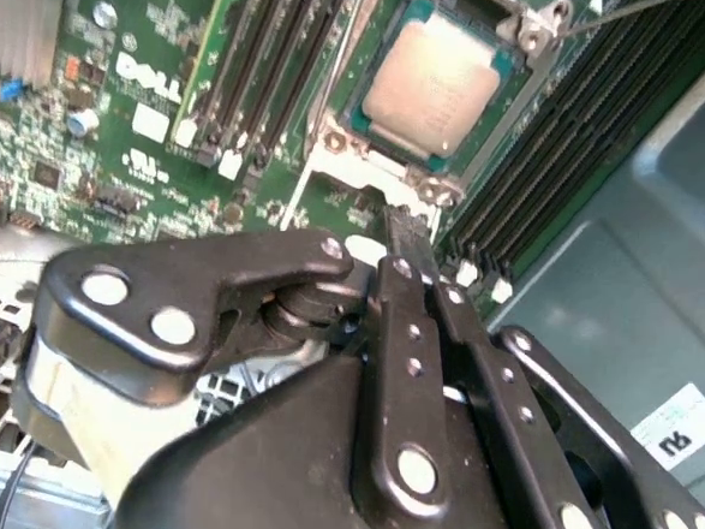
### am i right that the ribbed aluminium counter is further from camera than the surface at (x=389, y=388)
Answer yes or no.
I can't tell, because I don't see any ribbed aluminium counter.

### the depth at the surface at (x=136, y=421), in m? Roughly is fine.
The camera is 0.07 metres from the surface at (x=136, y=421).

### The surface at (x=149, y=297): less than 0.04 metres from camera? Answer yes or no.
No.

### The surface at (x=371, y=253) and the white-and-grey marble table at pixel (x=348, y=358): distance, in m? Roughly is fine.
This photo doesn't show any white-and-grey marble table.

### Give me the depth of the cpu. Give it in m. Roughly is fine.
About 0.18 metres from the camera.

